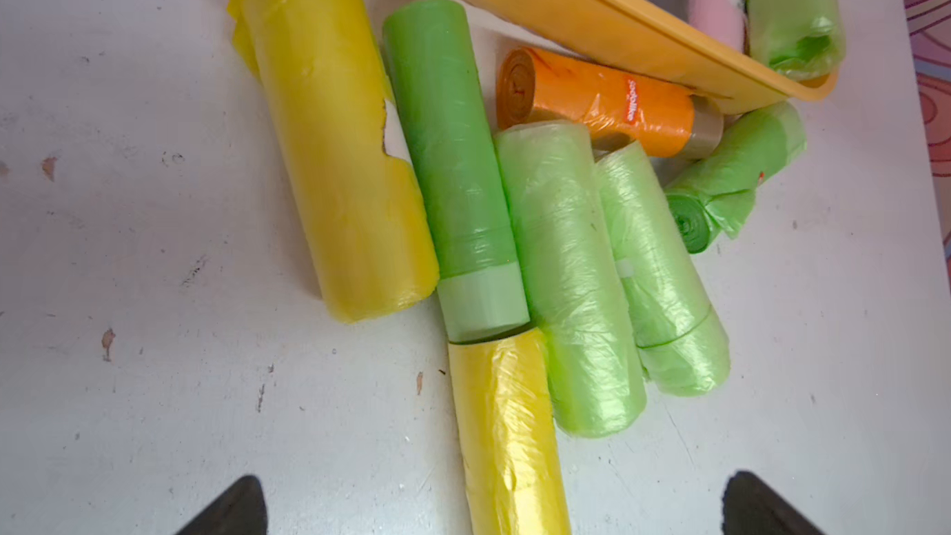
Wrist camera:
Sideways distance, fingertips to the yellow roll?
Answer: right by 1.0 cm
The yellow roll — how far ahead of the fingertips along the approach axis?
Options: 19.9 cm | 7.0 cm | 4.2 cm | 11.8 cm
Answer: 7.0 cm
